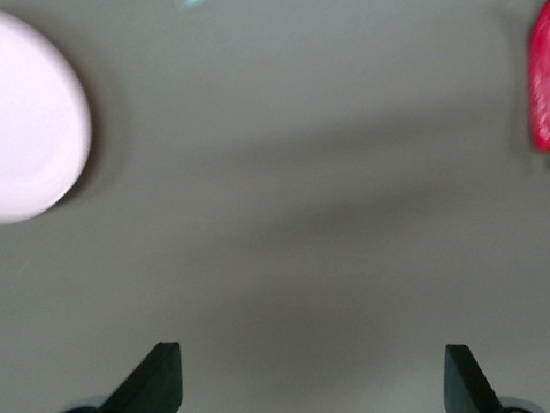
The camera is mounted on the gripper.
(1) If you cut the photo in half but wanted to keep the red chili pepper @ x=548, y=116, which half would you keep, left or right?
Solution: Right
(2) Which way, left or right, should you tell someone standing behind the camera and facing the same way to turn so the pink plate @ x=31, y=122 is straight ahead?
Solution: Left
